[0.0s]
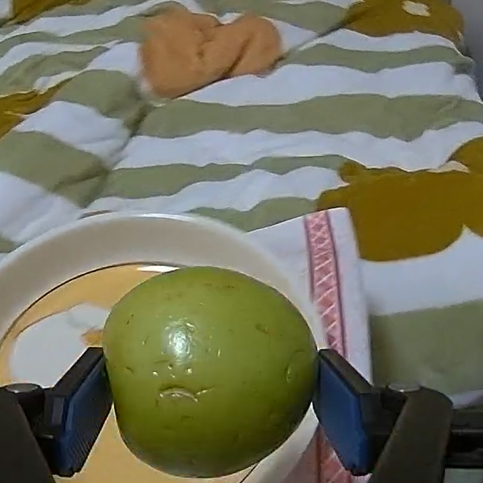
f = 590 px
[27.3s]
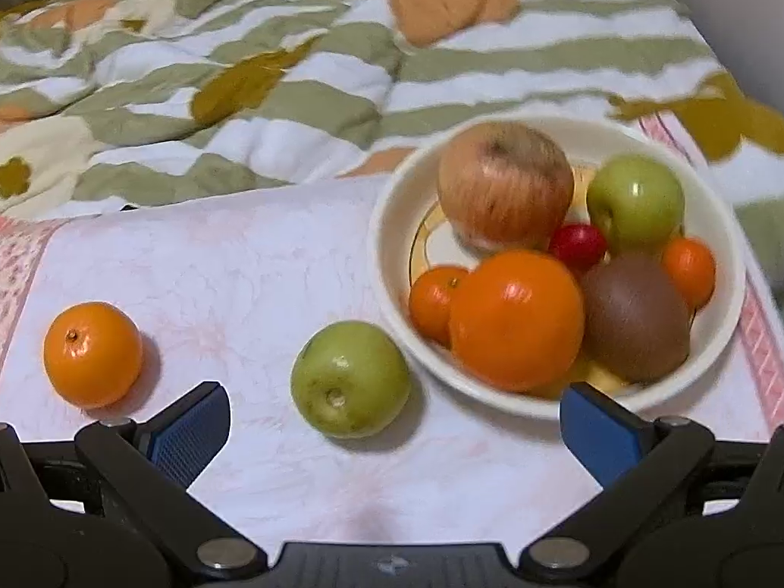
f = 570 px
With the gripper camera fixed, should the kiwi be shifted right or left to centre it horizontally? Left.
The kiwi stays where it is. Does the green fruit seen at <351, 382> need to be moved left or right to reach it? Right.
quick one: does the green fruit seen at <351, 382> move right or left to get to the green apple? Right.
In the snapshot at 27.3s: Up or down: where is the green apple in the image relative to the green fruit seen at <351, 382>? Up.
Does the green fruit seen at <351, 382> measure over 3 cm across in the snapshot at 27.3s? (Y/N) Y.
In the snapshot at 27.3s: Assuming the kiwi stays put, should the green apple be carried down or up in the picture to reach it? Down.
